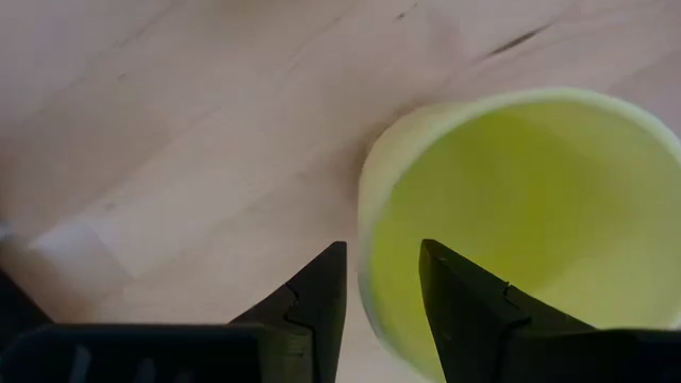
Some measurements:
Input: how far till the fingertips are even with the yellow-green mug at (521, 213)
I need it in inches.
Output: 1.9 in.
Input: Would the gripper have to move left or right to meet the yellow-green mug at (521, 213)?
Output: Right.
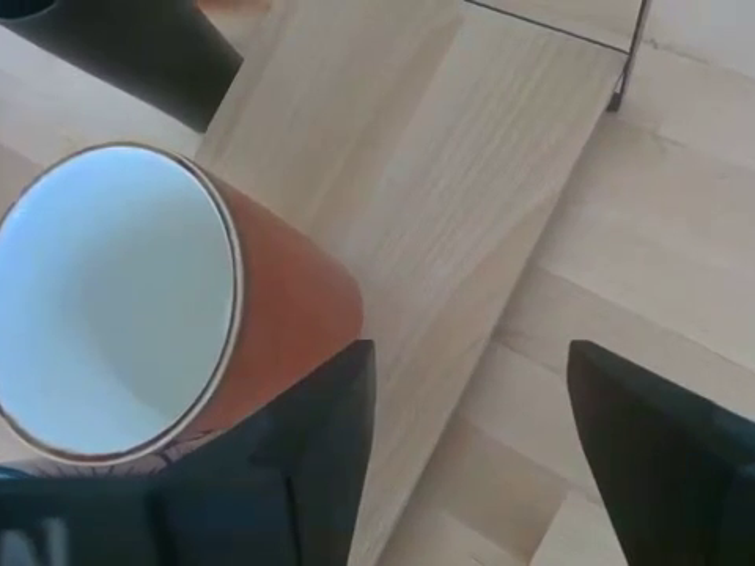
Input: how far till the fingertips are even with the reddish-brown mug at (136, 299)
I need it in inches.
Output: 1.8 in.
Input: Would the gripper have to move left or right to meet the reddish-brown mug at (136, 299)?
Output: Left.
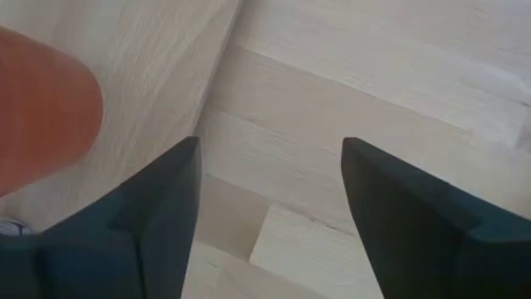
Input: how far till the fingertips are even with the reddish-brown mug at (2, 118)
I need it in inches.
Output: 1.6 in.
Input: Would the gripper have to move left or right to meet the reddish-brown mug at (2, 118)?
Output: Left.
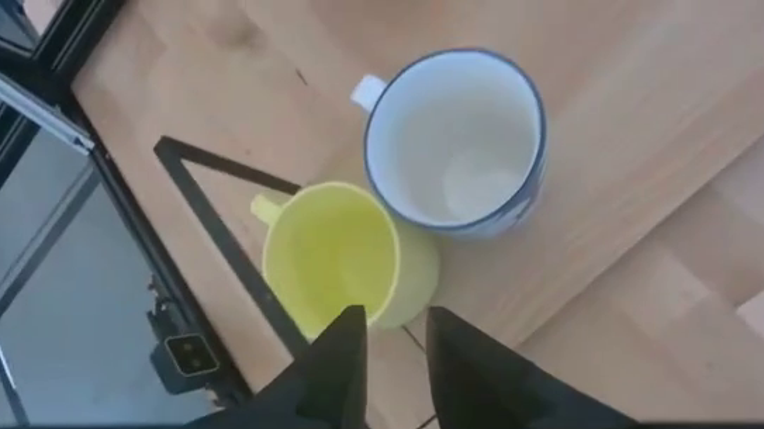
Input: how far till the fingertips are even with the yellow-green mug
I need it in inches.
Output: 6.8 in.
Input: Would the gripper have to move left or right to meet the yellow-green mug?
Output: Left.
